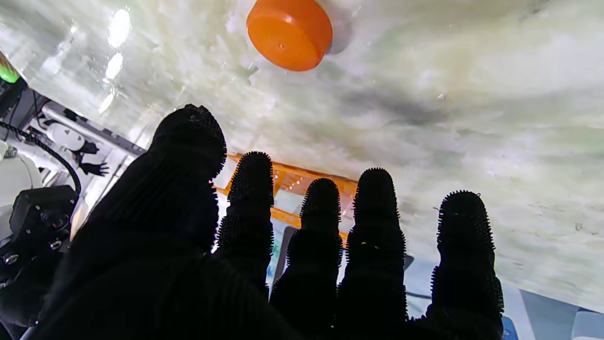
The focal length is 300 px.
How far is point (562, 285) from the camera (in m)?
0.316
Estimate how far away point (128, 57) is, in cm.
25.1
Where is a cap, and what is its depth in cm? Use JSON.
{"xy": [289, 27], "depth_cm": 11.3}
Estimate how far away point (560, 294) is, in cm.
35.2
